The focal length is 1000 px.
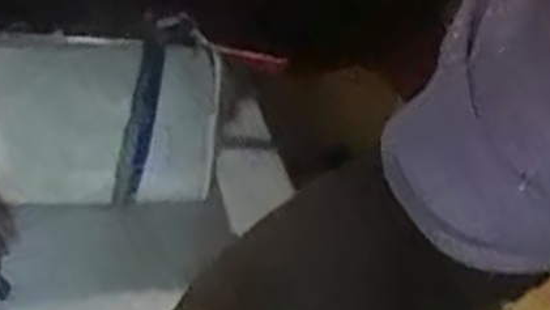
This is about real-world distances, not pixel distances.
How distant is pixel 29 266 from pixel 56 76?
0.083 metres

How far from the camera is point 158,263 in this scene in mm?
440

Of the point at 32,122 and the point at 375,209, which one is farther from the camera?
the point at 32,122

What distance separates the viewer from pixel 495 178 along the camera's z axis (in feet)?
1.005

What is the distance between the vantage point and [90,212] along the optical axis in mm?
455

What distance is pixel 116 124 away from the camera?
0.449 meters

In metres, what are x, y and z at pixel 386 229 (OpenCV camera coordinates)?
(0.038, 0.025, 0.346)

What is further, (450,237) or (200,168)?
(200,168)

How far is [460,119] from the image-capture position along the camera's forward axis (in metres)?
0.316

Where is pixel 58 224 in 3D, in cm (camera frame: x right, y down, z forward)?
(-9.7, 3.1, 44.5)

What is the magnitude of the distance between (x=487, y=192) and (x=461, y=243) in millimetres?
26

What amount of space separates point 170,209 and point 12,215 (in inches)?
2.87

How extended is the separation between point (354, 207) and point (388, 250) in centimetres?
1.9

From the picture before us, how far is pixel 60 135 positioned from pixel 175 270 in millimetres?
79

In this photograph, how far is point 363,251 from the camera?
0.341 m

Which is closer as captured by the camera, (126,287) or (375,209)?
(375,209)

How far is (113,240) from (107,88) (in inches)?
2.68

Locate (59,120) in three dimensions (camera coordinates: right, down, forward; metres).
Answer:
(-0.096, -0.015, 0.441)

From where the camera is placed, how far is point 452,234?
1.075 feet

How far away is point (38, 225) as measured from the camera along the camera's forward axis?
1.442 ft

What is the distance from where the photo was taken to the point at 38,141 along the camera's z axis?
0.441 metres

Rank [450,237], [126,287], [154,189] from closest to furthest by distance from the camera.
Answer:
[450,237] → [126,287] → [154,189]

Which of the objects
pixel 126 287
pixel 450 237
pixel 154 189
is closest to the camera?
pixel 450 237
